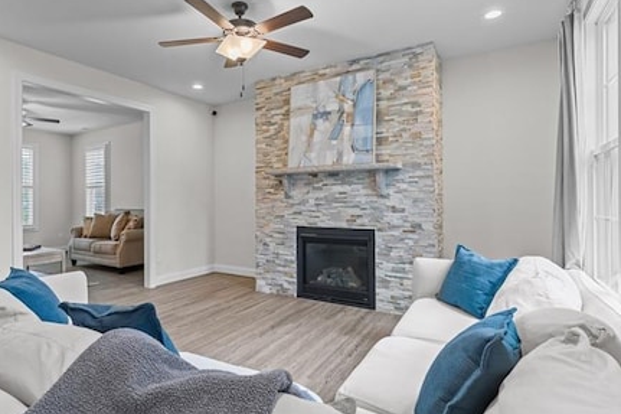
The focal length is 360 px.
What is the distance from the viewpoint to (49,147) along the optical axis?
702 cm

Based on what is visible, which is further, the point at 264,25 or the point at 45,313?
the point at 264,25

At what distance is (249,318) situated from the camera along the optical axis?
3.58m

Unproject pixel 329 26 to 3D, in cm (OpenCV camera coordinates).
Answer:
(14, -162, 322)

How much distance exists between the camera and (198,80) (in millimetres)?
4429

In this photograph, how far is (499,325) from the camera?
4.08ft

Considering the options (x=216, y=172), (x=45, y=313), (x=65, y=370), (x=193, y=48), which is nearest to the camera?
(x=65, y=370)

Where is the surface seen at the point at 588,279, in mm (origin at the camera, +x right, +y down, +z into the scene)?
(1627, 422, 2424)

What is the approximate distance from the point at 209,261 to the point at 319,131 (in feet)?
9.43

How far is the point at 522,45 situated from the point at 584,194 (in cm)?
187

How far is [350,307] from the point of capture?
13.4 feet

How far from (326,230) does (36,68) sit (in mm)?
3522

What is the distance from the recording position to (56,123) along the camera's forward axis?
5791 millimetres

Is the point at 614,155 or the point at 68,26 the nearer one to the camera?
the point at 614,155

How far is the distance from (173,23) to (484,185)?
11.4 ft

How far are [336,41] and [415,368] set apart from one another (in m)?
3.00

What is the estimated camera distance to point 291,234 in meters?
4.54

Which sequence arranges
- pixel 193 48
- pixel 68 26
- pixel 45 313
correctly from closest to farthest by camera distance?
pixel 45 313
pixel 68 26
pixel 193 48

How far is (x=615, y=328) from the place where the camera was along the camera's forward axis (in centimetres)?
142

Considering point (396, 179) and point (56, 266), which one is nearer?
point (396, 179)

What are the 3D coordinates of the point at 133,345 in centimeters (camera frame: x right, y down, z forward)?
(-41, 32, 79)

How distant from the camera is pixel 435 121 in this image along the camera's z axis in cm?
392

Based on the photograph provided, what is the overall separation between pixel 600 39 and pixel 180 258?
4916 millimetres
